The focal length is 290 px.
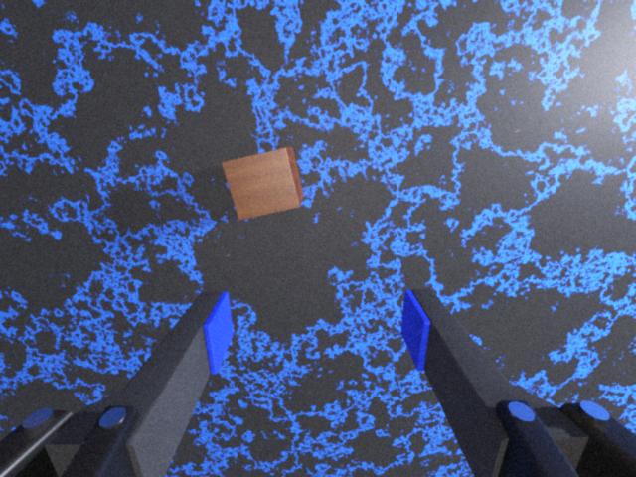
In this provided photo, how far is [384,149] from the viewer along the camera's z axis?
0.756 ft

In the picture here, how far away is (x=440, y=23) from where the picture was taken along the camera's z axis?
20.5 cm

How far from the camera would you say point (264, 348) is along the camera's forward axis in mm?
285

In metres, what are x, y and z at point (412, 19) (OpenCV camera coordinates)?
(0.066, -0.153, 0.205)

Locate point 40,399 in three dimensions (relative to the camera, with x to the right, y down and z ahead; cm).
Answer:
(-28.9, 16.8, 30.6)

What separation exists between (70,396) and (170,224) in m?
0.23

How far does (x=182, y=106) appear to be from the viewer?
222 mm

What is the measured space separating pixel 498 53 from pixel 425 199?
0.370ft

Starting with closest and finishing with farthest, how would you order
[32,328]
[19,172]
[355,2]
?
[355,2] < [19,172] < [32,328]

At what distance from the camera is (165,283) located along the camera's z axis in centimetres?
26.5

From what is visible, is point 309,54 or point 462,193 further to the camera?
point 462,193

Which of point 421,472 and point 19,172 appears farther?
point 421,472

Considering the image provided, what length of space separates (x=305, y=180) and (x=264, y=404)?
0.23 meters

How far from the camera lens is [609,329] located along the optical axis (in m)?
0.28

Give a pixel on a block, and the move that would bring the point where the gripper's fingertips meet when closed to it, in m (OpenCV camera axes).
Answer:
[264,183], offset (-0.034, -0.065, 0.071)

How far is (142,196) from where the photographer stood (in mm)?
242

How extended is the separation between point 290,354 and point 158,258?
0.496 feet

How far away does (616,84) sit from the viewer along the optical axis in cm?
21.6
